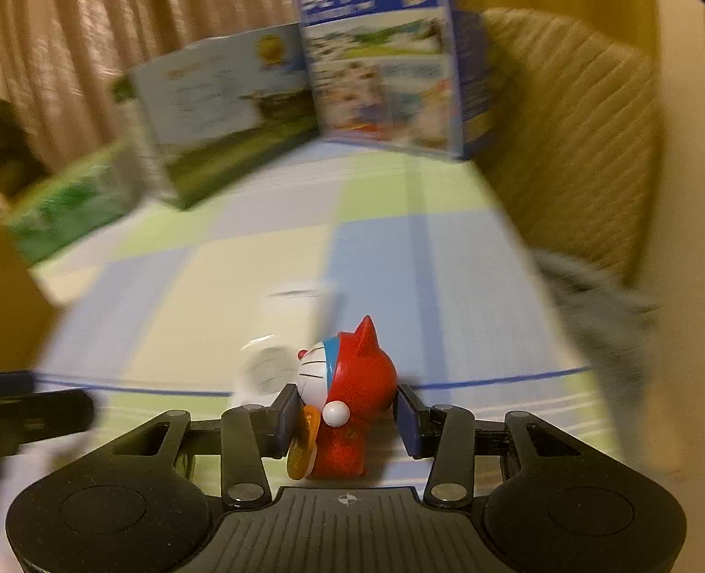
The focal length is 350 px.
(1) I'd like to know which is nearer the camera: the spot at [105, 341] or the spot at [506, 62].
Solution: The spot at [105, 341].
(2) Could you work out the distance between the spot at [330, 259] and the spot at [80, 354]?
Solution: 24.5 centimetres.
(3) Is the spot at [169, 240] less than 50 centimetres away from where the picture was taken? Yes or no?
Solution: Yes.
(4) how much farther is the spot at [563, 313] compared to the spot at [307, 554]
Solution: 41.6 centimetres.
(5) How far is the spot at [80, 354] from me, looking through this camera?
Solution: 23.9 centimetres.
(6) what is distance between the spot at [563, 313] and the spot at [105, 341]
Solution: 57.7 centimetres.
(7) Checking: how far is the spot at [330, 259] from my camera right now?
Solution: 27.2 centimetres.
